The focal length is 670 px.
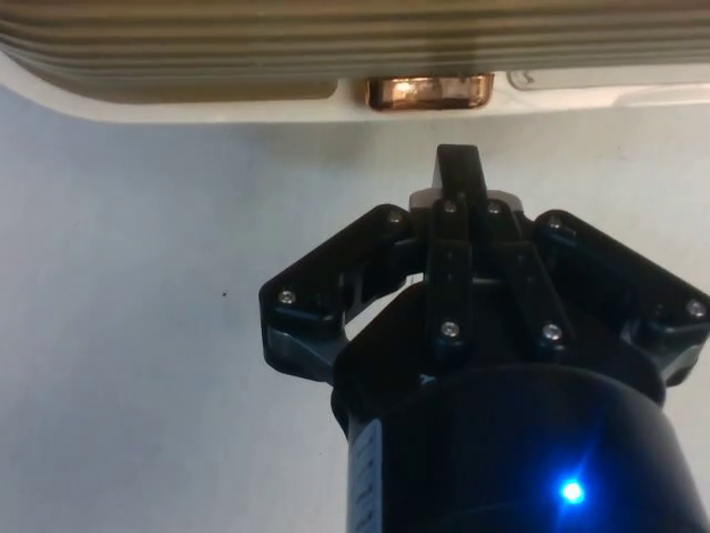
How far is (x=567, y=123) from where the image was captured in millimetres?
390

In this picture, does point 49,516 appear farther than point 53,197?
Yes

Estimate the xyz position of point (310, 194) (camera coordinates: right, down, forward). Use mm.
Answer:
(-28, -49, 399)

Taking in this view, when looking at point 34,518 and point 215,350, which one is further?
point 34,518

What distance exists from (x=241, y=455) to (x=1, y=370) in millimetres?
162

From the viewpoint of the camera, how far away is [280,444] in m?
0.46

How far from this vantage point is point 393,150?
1.286ft

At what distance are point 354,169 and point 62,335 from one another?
0.21 m

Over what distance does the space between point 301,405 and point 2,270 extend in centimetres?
20.1

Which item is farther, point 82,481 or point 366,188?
point 82,481

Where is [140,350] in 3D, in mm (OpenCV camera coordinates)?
(-138, 46, 431)

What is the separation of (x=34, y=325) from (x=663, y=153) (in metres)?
0.39

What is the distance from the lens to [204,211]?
0.40 meters

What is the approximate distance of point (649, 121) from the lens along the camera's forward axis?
39.1 cm

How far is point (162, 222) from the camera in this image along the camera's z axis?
40.3 cm

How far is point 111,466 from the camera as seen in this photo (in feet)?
1.51

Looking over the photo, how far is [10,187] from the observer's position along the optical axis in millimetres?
393

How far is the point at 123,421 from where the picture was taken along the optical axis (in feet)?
1.47

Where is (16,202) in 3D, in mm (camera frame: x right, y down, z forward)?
(-198, -44, 396)

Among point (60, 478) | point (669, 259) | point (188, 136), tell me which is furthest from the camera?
point (60, 478)

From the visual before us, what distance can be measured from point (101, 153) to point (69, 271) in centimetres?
7.6

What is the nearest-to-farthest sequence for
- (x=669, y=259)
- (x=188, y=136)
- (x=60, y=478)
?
1. (x=188, y=136)
2. (x=669, y=259)
3. (x=60, y=478)

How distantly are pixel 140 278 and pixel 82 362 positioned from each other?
0.07 m
